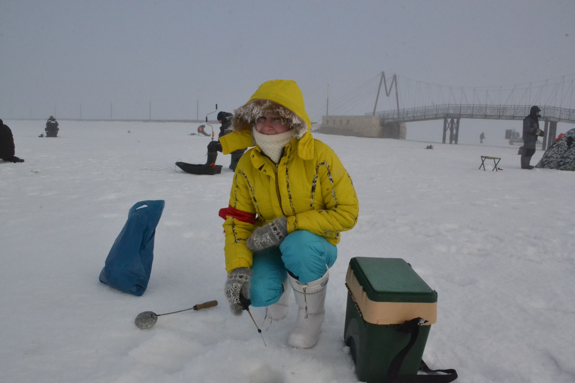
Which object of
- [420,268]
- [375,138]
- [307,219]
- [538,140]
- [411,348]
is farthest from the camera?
[538,140]

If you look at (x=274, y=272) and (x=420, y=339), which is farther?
(x=274, y=272)

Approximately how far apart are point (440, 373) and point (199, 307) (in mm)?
1277

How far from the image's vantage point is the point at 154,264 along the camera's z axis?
271 centimetres

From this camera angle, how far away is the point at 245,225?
187 cm

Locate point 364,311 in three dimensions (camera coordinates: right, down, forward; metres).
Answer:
(0.31, 0.48, 1.39)

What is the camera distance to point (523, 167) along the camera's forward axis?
351 inches

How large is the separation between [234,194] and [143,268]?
0.83m

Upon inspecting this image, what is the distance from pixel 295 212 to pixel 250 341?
2.23 ft

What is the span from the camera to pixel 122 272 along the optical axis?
2.15 m

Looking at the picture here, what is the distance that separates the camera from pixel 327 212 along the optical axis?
169 centimetres

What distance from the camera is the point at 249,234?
74.0 inches

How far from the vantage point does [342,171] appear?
1.70 m

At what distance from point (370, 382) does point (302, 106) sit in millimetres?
1289

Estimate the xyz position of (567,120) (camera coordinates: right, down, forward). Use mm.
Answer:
(20468, -5169, 25484)

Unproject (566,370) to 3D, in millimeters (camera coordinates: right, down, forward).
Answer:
(1221, 782, 1526)

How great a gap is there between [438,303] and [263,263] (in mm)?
1126

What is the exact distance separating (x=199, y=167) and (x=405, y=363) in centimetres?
611

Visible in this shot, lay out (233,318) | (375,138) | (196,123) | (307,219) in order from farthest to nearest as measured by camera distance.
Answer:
(196,123) → (375,138) → (233,318) → (307,219)

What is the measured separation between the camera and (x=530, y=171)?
27.7 ft

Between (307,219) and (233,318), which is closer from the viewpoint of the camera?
(307,219)

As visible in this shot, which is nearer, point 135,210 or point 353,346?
point 353,346

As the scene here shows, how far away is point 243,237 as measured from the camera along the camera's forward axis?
72.6 inches
